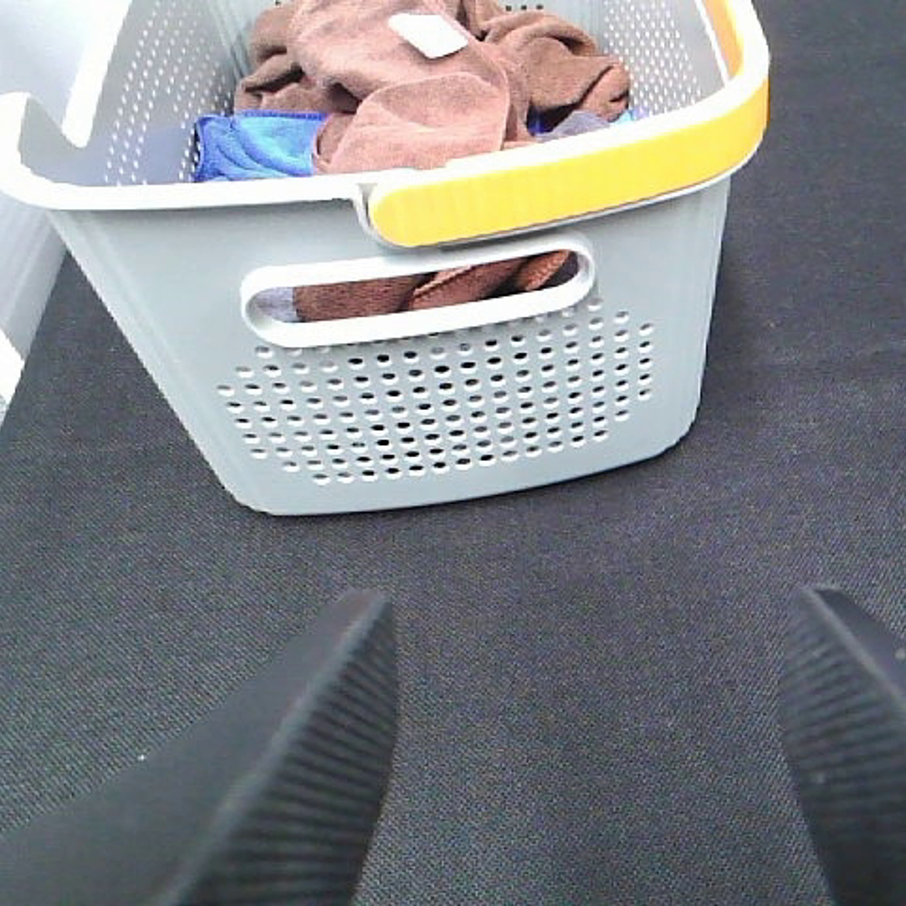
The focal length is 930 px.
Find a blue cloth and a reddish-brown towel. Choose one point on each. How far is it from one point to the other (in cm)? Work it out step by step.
Blue cloth: at (251, 142), depth ≈ 48.9 cm
Reddish-brown towel: at (429, 80), depth ≈ 47.6 cm
Gap in the image plane ≈ 9.9 cm
Depth gap = 48.9 − 47.6 = 1.3 cm
Distance = √(gap in the image plane² + depth gap²) = √(9.9² + 1.3²) = 10.0 cm
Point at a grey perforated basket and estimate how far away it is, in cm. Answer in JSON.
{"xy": [459, 404], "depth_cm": 37.4}
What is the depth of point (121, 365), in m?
0.50
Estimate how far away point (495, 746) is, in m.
0.36
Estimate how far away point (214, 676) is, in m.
0.38
